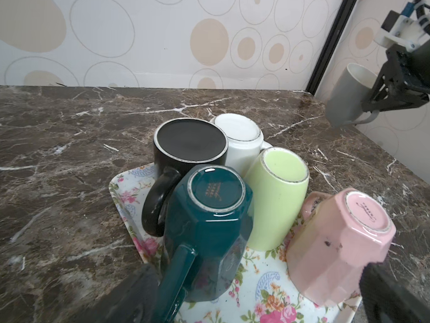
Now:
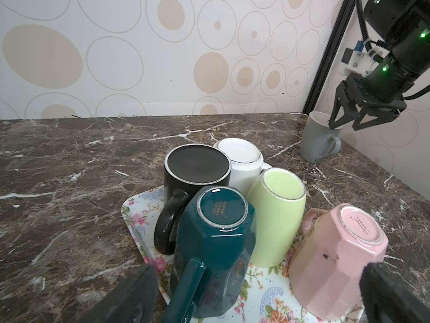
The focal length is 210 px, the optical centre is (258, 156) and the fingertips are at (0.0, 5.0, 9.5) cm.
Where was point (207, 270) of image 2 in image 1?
[199, 256]
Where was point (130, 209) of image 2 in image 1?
[119, 186]
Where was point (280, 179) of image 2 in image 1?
[281, 160]
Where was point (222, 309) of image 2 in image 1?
[216, 293]
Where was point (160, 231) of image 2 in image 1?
[148, 212]
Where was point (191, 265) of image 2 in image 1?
[181, 251]
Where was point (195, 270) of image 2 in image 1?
[185, 257]
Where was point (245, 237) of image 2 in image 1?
[241, 221]
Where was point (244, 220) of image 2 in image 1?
[241, 204]
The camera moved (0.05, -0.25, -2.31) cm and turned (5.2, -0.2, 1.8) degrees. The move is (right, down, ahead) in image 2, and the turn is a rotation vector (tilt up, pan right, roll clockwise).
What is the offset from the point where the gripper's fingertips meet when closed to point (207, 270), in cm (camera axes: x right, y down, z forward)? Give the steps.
Same point in image 1: (199, 256)
Lens distortion: small, but non-square pixels can throw off triangulation
Estimated depth ≈ 17.6 cm
Right of the camera ≈ -4.2 cm
Down from the camera ≈ 8.9 cm
Offset = (right, down, depth) − fingertips = (-4.2, 8.9, 17.6) − (0.0, 5.0, 9.5) = (-4.2, 3.9, 8.1) cm
Is that point where the fingertips would close? no
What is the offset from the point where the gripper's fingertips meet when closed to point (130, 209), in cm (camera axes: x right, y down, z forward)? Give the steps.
Same point in image 1: (119, 186)
Lens distortion: small
Corrected for the turn = (119, 186) rotated by (-5.2, 0.2, -1.8) degrees = (119, 210)
Disparity in x = 119 − 130 = -11 px
Pixels from centre = 119 − 258 = -139 px
Depth = (focal length × move right − pixels from centre × move ahead) / disparity = (210 × 0.05 − (-139) × (-2.31)) / (-11) = (10.5 − 321.09) / (-11) = -310.59 / (-11) = 28.2 cm
Right of the camera ≈ -17.2 cm
Down from the camera ≈ 6.7 cm
Offset = (right, down, depth) − fingertips = (-17.2, 6.7, 28.2) − (0.0, 5.0, 9.5) = (-17.2, 1.7, 18.7) cm
Is that point where the fingertips would close? no
